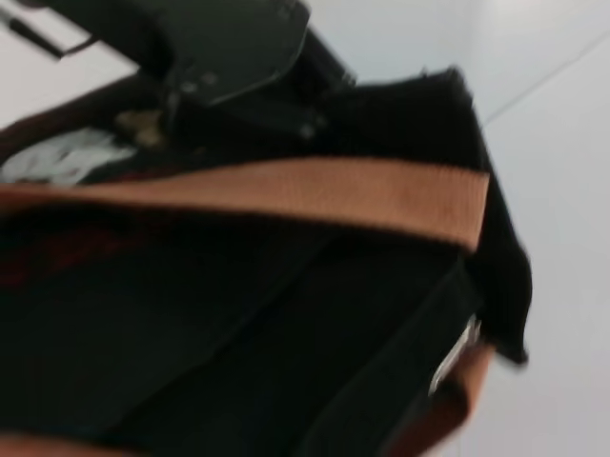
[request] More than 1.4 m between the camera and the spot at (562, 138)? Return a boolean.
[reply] false
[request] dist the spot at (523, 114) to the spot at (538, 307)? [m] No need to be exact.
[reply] 0.27 m
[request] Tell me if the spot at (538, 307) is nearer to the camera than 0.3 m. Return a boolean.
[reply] false
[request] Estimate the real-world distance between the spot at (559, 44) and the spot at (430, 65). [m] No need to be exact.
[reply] 0.19 m
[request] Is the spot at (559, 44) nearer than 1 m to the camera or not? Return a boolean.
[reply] true
